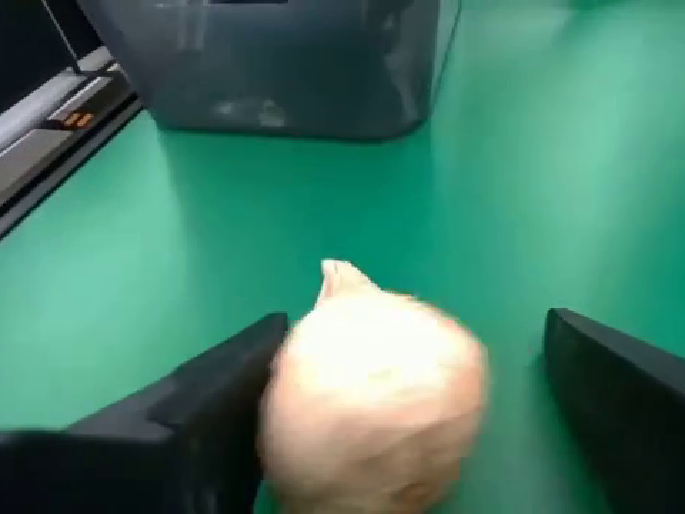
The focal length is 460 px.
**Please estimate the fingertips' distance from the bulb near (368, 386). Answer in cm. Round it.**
3

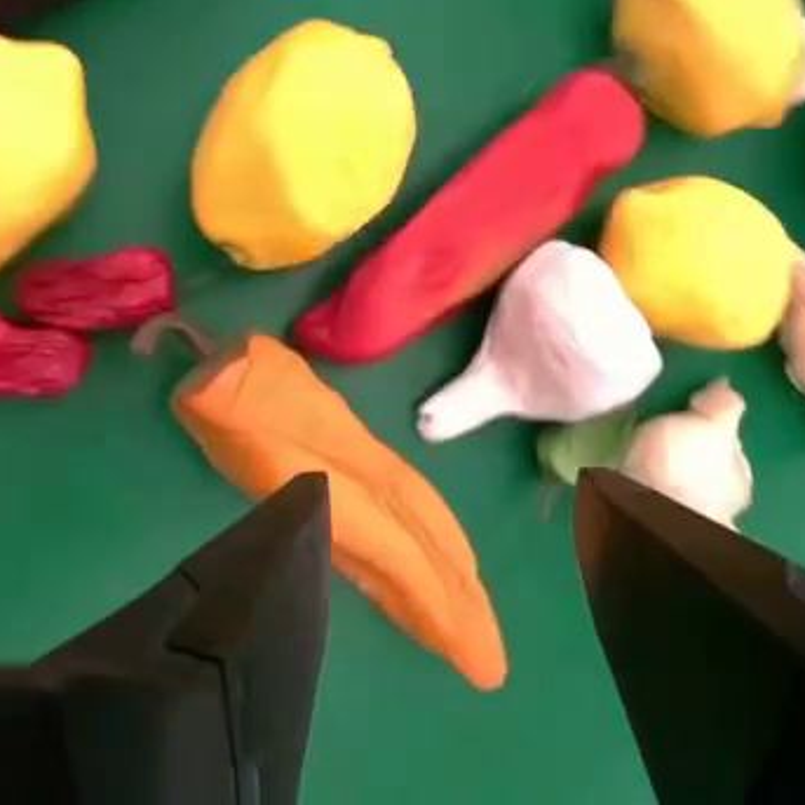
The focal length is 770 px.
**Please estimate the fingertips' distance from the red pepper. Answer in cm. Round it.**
13

